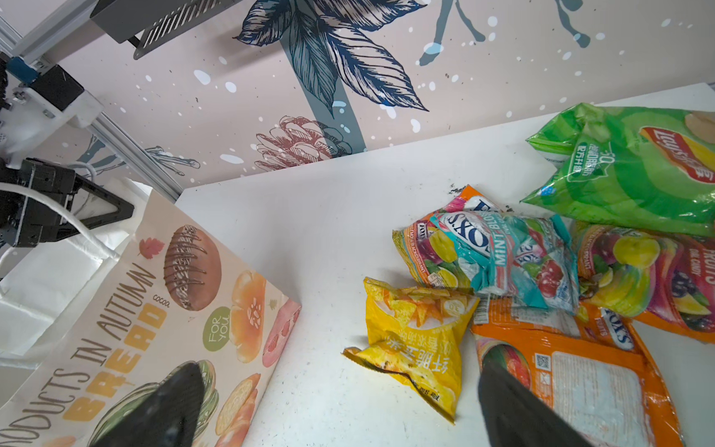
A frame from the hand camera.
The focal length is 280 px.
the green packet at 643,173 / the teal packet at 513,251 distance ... 14.6 centimetres
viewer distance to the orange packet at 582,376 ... 25.0 centimetres
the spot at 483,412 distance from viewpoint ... 9.6 centimetres
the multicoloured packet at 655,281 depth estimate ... 25.3 centimetres
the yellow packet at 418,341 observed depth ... 30.2 centimetres
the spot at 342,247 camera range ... 47.5 centimetres
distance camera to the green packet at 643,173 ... 28.6 centimetres
